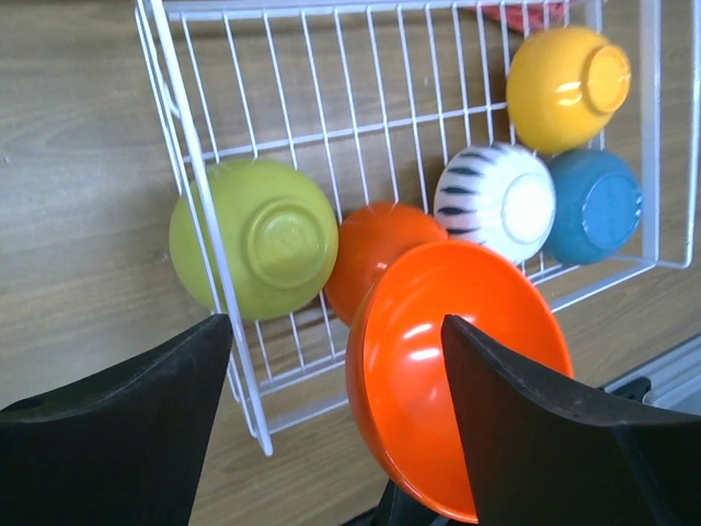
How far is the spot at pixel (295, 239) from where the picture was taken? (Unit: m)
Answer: 0.252 metres
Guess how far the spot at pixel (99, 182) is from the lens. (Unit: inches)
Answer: 11.7 inches
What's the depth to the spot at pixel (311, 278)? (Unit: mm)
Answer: 266 millimetres
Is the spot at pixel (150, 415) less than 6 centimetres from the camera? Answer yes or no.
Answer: no
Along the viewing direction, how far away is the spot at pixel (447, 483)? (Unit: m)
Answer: 0.172 metres
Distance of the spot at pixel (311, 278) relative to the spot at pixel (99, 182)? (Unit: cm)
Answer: 16.8 centimetres
